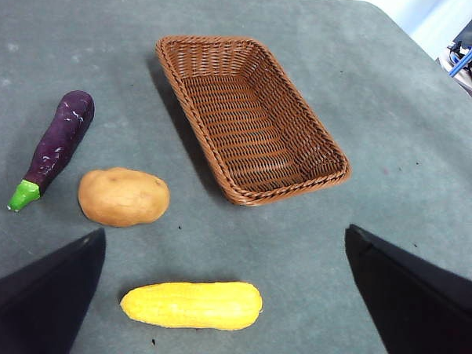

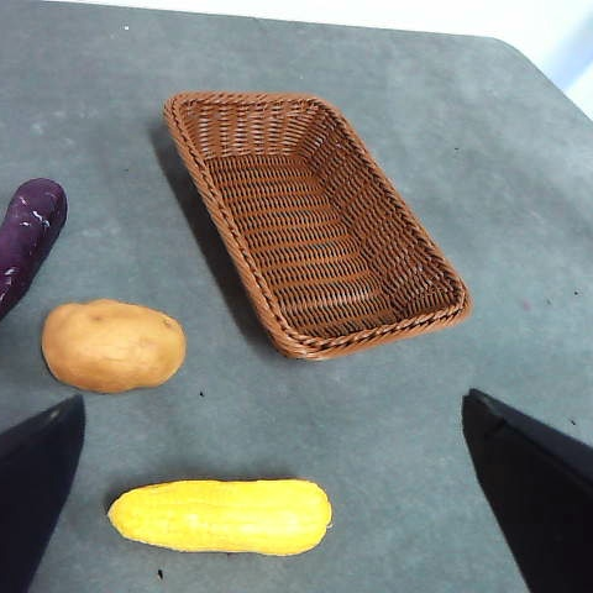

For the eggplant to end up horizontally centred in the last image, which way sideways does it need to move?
right

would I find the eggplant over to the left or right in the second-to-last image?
left

